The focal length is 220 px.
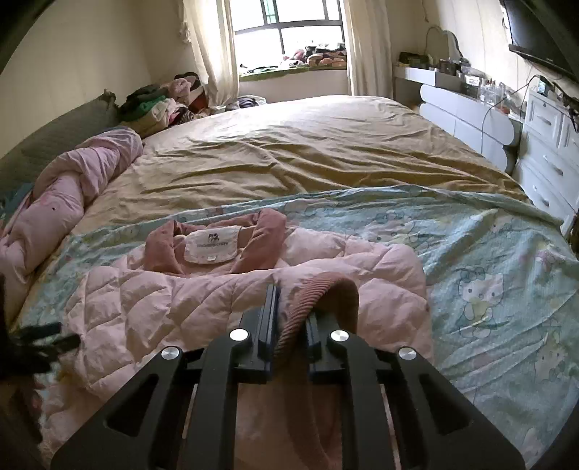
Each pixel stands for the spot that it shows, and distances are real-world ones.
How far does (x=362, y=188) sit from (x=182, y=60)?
8.998 ft

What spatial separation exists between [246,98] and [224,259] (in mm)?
2276

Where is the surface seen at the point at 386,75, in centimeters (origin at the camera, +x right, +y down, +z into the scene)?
(110.3, -181.1, 180.6)

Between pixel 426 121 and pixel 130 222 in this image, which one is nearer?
pixel 130 222

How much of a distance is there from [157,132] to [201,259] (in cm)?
170.8

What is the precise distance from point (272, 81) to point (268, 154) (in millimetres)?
2141

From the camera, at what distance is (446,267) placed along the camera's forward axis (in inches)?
9.76

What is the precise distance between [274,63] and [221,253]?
2.79 metres

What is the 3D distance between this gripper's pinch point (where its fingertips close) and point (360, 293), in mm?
96

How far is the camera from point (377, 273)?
20.8 centimetres

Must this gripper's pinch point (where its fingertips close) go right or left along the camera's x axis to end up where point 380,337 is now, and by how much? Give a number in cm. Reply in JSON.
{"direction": "right", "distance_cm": 7.6}

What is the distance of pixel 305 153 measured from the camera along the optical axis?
1.803 ft

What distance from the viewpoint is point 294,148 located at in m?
0.59

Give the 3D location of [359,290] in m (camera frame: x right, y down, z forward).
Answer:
(0.068, 0.050, 0.199)

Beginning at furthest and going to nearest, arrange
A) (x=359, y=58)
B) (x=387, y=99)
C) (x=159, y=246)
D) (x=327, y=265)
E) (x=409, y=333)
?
(x=359, y=58) > (x=387, y=99) > (x=159, y=246) > (x=327, y=265) > (x=409, y=333)

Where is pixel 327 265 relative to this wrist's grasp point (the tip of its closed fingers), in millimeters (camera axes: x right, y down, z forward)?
(41, -7, 100)

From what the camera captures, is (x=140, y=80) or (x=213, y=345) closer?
(x=213, y=345)

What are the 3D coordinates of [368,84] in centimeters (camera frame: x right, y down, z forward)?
(89.1, -167.1, 189.0)

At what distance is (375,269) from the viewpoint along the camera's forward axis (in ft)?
0.70

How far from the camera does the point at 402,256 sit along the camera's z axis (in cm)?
21.6

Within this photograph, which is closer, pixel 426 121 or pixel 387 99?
pixel 426 121

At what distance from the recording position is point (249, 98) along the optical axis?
1.99 meters

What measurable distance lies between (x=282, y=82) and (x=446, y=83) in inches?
67.95

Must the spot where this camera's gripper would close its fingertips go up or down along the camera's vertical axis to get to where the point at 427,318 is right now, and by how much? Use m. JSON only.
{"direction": "down", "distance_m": 0.039}

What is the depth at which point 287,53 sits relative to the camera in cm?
208.1

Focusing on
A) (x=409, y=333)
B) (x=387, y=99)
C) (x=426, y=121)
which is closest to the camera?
(x=409, y=333)

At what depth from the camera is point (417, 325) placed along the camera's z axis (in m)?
0.16
